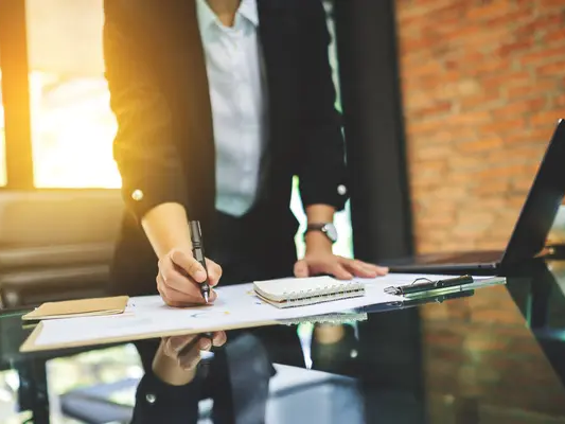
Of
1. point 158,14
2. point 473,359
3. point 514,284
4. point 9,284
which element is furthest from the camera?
point 9,284

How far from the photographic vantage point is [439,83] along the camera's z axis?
3.30 m

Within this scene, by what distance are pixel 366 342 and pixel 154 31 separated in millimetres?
998

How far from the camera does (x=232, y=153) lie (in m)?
1.32

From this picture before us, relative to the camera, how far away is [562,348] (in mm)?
431

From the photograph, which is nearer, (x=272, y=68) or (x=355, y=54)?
(x=272, y=68)

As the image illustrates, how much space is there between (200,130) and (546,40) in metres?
2.30

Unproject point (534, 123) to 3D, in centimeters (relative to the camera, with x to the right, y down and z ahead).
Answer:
(130, -46, 292)

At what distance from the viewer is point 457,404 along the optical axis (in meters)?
0.31

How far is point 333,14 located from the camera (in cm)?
378

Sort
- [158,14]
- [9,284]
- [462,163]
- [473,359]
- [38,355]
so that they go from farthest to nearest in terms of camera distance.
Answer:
[462,163], [9,284], [158,14], [38,355], [473,359]

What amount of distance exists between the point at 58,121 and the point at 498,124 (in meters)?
2.39

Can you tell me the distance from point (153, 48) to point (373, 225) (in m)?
2.58

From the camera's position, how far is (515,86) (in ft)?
9.79

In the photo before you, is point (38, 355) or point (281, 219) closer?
point (38, 355)

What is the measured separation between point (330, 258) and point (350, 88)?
9.24 ft

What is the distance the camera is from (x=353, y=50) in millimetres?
3699

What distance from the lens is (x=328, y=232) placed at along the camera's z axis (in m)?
1.28

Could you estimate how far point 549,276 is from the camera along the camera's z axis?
964mm

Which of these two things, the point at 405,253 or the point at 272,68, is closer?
the point at 272,68

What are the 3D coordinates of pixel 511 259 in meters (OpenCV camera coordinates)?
(0.48, 0.10, 1.18)

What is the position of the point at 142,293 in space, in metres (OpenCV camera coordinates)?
(-0.32, 0.19, 1.30)

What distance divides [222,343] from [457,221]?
2.93m
